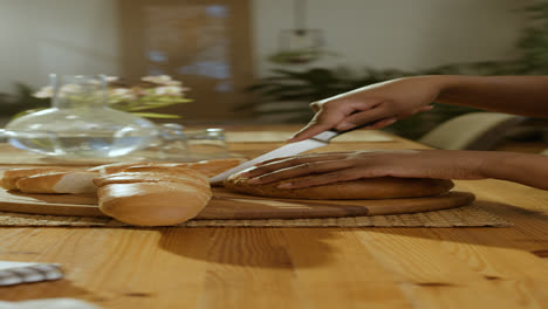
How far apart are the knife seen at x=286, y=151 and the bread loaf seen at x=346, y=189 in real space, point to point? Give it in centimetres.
I get 8.5 cm.

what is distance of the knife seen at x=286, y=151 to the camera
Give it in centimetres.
It's 82.7 cm away.

